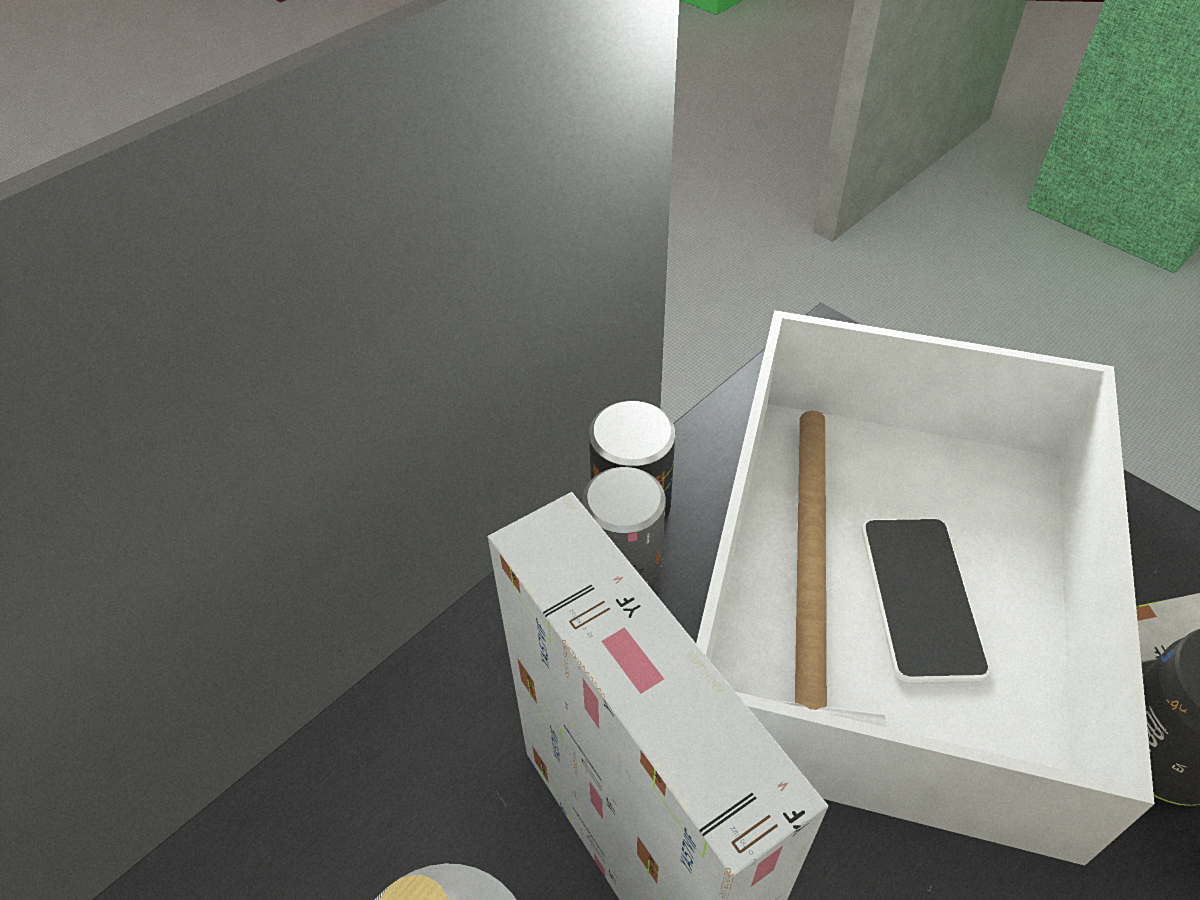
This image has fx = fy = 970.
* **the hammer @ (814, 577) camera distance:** 32.7 inches
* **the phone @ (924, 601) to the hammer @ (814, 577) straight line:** 3.8 inches
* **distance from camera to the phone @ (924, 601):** 32.8 inches
